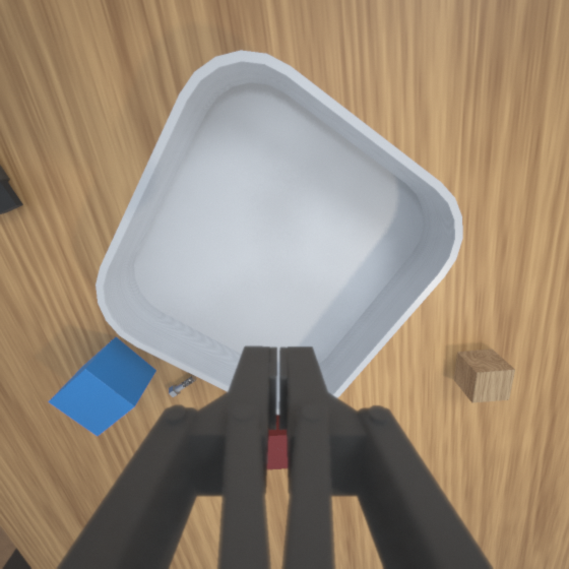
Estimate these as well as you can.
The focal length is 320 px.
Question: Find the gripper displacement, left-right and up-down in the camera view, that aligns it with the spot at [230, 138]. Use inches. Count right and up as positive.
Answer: [-1.3, 3.1]

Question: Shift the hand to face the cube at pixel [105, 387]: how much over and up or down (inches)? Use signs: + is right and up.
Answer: [-5.2, -3.7]

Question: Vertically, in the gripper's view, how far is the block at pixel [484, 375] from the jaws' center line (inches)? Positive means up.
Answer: -3.8

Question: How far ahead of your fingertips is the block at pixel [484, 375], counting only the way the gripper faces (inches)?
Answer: 4.8

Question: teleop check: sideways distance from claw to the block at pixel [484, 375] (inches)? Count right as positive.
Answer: 6.5

